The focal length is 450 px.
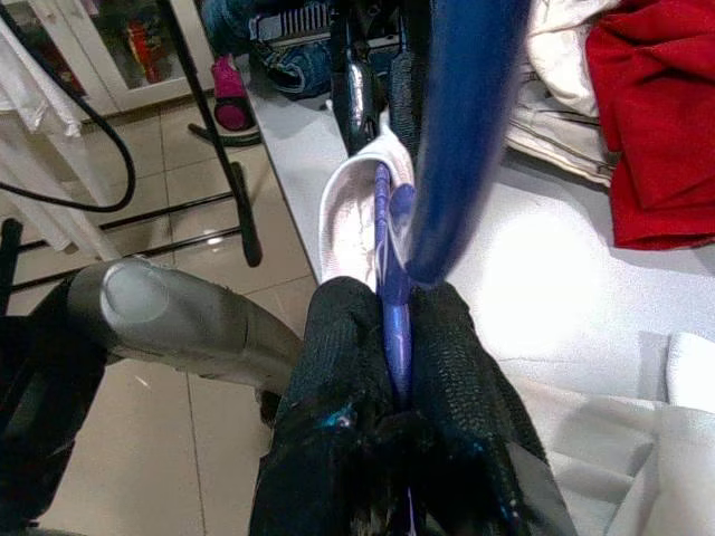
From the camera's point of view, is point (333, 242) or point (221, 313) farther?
point (221, 313)

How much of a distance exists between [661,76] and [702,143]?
0.051 metres

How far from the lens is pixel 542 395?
8.97 inches

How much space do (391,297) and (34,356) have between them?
36.8 centimetres

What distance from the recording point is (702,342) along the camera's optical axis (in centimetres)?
24.9

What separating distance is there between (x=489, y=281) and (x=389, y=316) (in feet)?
0.741

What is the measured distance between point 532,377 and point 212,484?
83.4 cm

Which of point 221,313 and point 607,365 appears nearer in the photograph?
point 607,365

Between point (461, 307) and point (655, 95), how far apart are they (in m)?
0.291

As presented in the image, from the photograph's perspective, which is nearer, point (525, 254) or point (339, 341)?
point (339, 341)

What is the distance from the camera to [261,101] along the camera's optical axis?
0.419 m

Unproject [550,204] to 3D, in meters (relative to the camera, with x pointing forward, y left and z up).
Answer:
(0.319, -0.138, 0.042)

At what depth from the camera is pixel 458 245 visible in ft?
0.206

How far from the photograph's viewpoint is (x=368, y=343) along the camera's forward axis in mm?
69

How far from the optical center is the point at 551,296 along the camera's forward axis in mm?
276

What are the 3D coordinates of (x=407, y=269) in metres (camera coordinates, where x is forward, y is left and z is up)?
(0.060, -0.007, -0.001)

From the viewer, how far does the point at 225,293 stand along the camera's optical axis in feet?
1.533

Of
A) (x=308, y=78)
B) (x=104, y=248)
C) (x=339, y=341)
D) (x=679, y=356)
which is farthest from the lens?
(x=104, y=248)

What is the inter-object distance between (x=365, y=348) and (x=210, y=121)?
1.083 metres

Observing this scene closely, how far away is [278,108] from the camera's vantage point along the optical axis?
1.348 ft

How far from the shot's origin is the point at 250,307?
50.0 cm

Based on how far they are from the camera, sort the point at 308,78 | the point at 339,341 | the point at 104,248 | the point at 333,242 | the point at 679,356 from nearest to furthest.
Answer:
1. the point at 339,341
2. the point at 333,242
3. the point at 679,356
4. the point at 308,78
5. the point at 104,248

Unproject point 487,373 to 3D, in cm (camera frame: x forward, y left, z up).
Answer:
(6.4, -1.9, -1.6)
